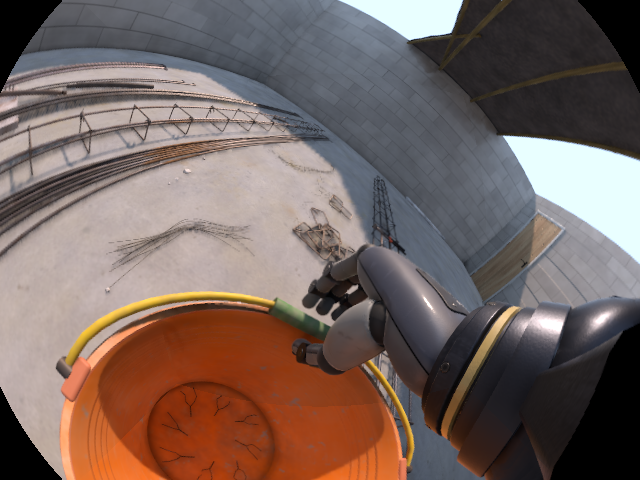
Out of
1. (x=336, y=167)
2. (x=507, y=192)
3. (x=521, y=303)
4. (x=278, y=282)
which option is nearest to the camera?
(x=278, y=282)

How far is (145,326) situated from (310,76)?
4287 mm

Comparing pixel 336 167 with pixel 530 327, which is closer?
pixel 530 327

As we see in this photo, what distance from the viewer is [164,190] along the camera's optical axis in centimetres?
40.5

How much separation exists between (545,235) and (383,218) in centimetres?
353.1

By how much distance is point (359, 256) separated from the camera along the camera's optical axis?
5.35 inches

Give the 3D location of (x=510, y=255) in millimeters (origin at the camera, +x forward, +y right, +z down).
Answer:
(2795, 3519, 286)

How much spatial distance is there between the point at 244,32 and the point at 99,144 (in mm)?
3100

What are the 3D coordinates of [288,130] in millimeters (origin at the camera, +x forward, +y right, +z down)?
(1526, -251, -874)

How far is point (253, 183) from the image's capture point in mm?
681

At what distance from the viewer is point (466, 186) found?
3270mm

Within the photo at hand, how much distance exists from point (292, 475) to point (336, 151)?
7.905ft

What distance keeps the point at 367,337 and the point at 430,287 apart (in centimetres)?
3.7

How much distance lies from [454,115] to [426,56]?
120.5 centimetres

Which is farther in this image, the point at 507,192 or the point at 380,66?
the point at 507,192

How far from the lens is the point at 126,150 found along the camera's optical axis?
0.373 meters

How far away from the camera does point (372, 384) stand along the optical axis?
0.582 feet

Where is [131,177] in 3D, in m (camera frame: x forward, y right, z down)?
(0.349, -0.450, -0.149)

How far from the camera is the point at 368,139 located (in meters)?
3.419

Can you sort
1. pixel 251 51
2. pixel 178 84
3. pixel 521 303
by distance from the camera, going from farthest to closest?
pixel 251 51, pixel 521 303, pixel 178 84

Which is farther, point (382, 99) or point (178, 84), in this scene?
point (382, 99)

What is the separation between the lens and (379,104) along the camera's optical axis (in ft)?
10.099

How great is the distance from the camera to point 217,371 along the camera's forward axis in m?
0.216
